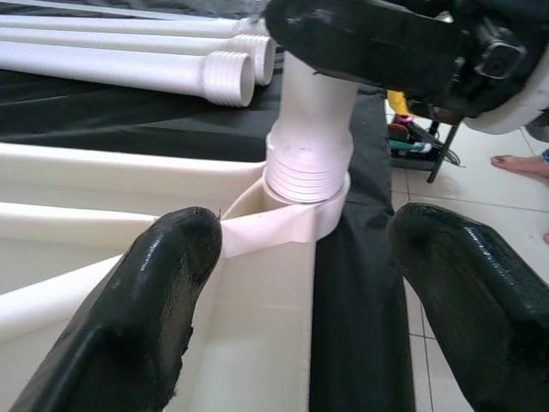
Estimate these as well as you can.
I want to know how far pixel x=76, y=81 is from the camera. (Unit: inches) 16.4 in
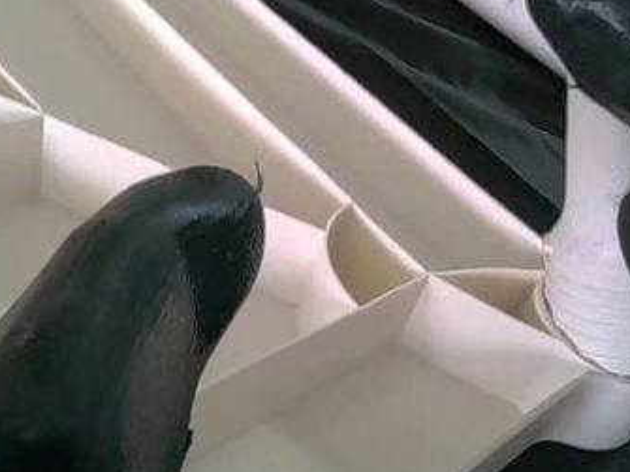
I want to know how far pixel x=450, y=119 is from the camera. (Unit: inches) 16.2 in
